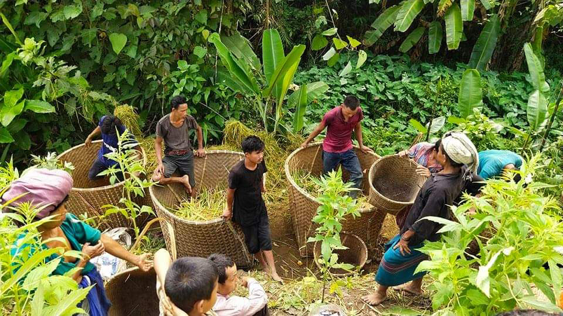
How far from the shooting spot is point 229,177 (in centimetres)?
305

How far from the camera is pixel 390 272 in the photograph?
267 centimetres

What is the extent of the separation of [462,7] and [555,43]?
2891 millimetres

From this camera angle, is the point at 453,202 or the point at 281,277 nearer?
the point at 453,202

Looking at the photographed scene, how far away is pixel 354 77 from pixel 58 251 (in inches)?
202

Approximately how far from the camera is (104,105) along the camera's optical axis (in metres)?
4.45

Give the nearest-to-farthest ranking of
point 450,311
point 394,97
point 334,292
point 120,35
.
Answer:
point 450,311
point 334,292
point 120,35
point 394,97

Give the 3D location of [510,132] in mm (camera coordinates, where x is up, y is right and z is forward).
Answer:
(325, 2922, 5230)

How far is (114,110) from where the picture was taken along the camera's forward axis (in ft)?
15.0

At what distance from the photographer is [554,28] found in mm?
6719

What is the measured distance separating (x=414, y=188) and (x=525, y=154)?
1.09 meters

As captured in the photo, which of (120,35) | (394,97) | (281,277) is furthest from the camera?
(394,97)

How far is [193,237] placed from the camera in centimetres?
328

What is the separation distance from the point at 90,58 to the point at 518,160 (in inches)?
172

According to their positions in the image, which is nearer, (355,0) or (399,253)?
(399,253)

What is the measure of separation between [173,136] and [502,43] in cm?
588

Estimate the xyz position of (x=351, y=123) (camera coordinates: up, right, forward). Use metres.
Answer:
(0.33, 0.65, 3.83)

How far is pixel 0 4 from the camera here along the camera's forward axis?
4.16m

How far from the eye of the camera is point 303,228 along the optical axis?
3678mm

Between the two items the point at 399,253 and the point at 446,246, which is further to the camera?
the point at 399,253

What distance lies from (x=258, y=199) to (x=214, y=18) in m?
2.39

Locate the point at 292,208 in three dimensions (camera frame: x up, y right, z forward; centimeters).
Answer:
(-47, 11, 383)

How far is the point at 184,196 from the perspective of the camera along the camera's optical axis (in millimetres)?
4066
